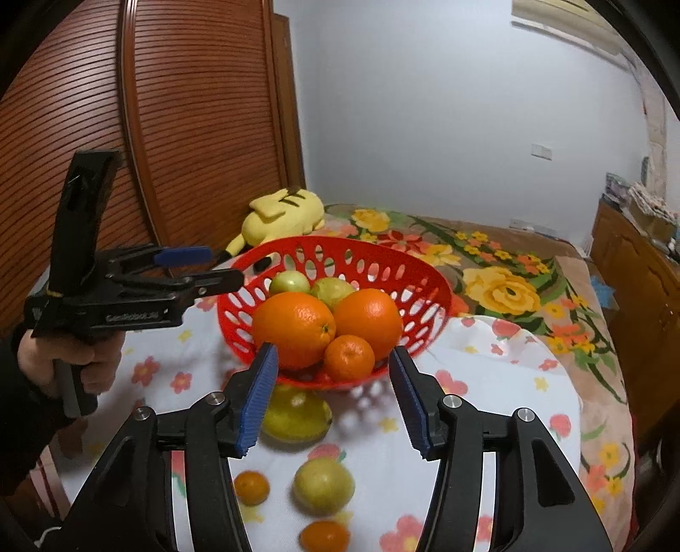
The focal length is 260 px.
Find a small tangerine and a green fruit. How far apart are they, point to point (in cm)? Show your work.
Small tangerine: at (349, 357), depth ≈ 21.7 cm
Green fruit: at (324, 486), depth ≈ 14.6 cm
Offset across the image ≈ 8.6 cm
Depth offset = 21.7 - 14.6 = 7.1 cm
Straight-line distance = √(offset across the image² + depth offset²) = √(8.6² + 7.1²) = 11.2 cm
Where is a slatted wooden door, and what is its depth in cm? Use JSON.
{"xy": [170, 128], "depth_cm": 62.6}
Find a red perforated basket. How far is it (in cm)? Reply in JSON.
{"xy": [408, 272], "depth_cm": 31.9}
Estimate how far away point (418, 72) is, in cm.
135.5
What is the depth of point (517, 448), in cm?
5.1
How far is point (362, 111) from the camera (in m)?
1.733
